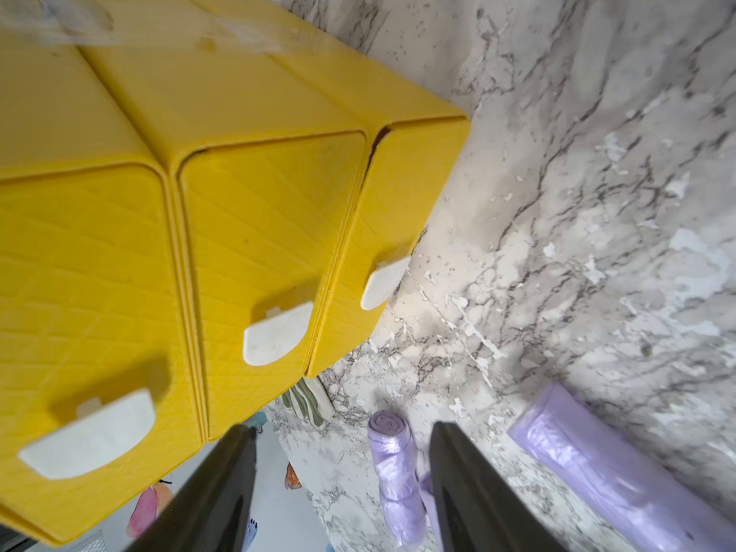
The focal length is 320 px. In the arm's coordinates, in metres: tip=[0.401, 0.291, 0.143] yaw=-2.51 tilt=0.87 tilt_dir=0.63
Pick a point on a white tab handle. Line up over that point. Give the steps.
White tab handle: pixel (76, 450)
Spot straight below the gripper: (532, 284)
Offset right in the picture ≈ -0.058 m
Offset up in the picture ≈ -0.010 m
Picture right, in the arm's axes = (cos(yaw), sin(yaw)) = (cos(-2.51), sin(-2.51)) = (-0.807, -0.590)
Picture up, in the arm's axes = (-sin(yaw), cos(yaw)) = (0.590, -0.807)
Move = offset right × picture right + offset up × picture up = -0.058 × (-0.807, -0.590) + (-0.010) × (0.590, -0.807) = (0.041, 0.042) m
Goal = tip + move = (0.401, 0.291) + (0.041, 0.042) = (0.442, 0.333) m
Length of the move = √(0.041² + 0.042²) = 0.059 m
Lined up before the move (within 0.02 m)? 0.059 ≥ 0.02, so no
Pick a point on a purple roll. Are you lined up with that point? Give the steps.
Purple roll: pixel (636, 496)
Spot straight below the gripper: (532, 284)
Offset right in the picture ≈ 0.067 m
Offset up in the picture ≈ -0.059 m
Picture right, in the arm's axes = (cos(yaw), sin(yaw)) = (cos(-2.51), sin(-2.51)) = (-0.807, -0.590)
Picture up, in the arm's axes = (-sin(yaw), cos(yaw)) = (0.590, -0.807)
Move = offset right × picture right + offset up × picture up = 0.067 × (-0.807, -0.590) + (-0.059) × (0.590, -0.807) = (-0.089, 0.008) m
Goal = tip + move = (0.401, 0.291) + (-0.089, 0.008) = (0.312, 0.299) m
Length of the move = √((-0.089)² + 0.008²) = 0.089 m
Lined up (within 0.02 m)? 0.089 ≥ 0.02, so no
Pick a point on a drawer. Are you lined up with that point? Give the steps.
Drawer: pixel (265, 194)
Spot straight below the gripper: (532, 284)
Offset right in the picture ≈ -0.043 m
Offset up in the picture ≈ 0.060 m
Picture right, in the arm's axes = (cos(yaw), sin(yaw)) = (cos(-2.51), sin(-2.51)) = (-0.807, -0.590)
Picture up, in the arm's axes = (-sin(yaw), cos(yaw)) = (0.590, -0.807)
Move = offset right × picture right + offset up × picture up = -0.043 × (-0.807, -0.590) + 0.060 × (0.590, -0.807) = (0.070, -0.023) m
Goal = tip + move = (0.401, 0.291) + (0.070, -0.023) = (0.471, 0.268) m
Length of the move = √(0.070² + (-0.023)²) = 0.074 m
Lined up (within 0.02 m)? 0.074 ≥ 0.02, so no
